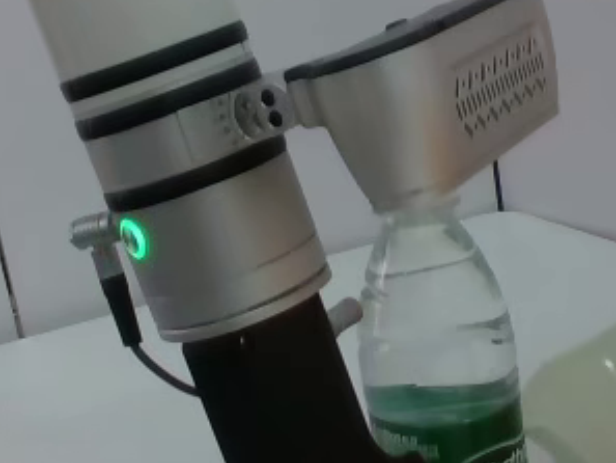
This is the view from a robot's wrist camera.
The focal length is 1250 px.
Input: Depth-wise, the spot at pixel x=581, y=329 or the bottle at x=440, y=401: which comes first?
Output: The bottle at x=440, y=401 is closer to the camera.
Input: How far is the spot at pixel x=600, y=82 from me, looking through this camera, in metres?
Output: I'd say 0.891 metres.
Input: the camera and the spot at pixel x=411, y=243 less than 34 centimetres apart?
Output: No.
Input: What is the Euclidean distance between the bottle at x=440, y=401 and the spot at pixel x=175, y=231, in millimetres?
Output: Roughly 147 millimetres in a straight line.
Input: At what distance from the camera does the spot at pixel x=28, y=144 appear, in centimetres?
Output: Around 90.4 centimetres.
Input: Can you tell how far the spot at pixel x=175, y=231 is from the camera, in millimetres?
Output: Estimated at 359 millimetres.
